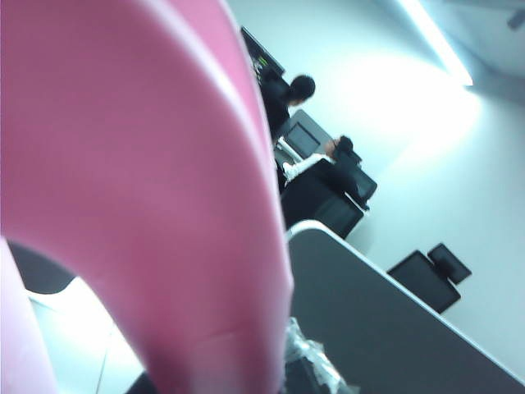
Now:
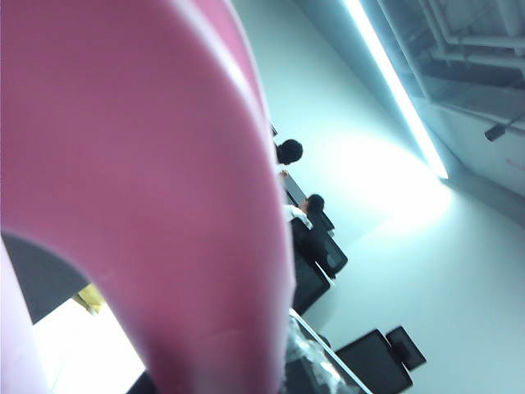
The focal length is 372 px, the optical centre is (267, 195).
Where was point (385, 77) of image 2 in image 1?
out of view
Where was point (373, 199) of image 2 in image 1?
[396, 121]
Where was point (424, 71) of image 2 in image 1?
out of view
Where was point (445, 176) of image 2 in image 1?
[470, 83]
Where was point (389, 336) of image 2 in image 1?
[431, 254]
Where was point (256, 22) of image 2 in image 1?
out of view
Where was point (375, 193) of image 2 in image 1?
[397, 115]
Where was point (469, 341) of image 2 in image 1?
[515, 244]
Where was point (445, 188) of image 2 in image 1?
[471, 96]
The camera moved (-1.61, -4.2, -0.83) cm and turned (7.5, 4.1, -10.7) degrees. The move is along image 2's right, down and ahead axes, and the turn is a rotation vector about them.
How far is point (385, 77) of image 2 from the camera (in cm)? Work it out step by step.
In image 1: out of view, so can't triangulate
Estimated depth ≈ 344.3 cm
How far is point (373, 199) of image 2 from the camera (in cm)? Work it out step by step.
In image 1: (396, 121)
Lens distortion: small
Corrected for the turn = (396, 121) rotated by (-7.5, -4.1, 10.7) degrees = (372, 193)
Shift in y = 193 − 199 = -6 px, too small to triangulate
Estimated depth ≈ 362.7 cm
